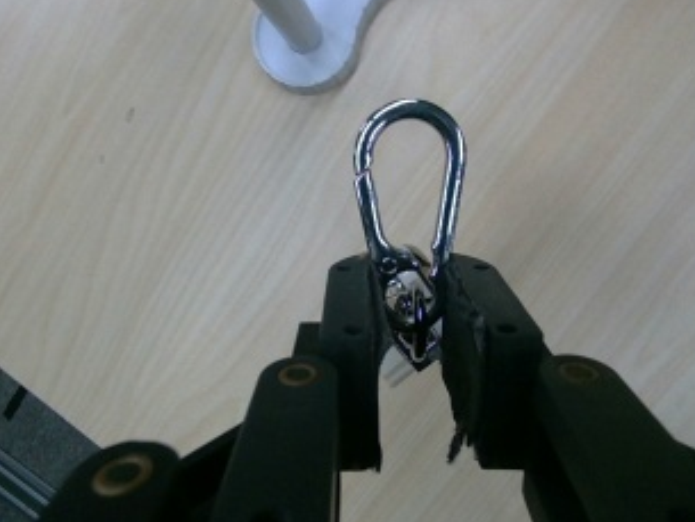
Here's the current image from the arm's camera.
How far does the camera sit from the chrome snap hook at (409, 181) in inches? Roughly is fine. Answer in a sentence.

The range from the camera to the chrome snap hook at (409, 181) is 11 inches.

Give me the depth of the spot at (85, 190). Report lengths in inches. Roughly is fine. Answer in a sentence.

Looking through the camera, the spot at (85, 190) is about 12 inches away.

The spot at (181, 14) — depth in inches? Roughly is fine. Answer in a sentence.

The camera is separated from the spot at (181, 14) by 12 inches.

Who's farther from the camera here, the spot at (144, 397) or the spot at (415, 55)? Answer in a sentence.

Of the two, the spot at (144, 397) and the spot at (415, 55), the farther is the spot at (144, 397).

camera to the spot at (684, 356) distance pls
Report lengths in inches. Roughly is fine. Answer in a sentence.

The camera is separated from the spot at (684, 356) by 10 inches.

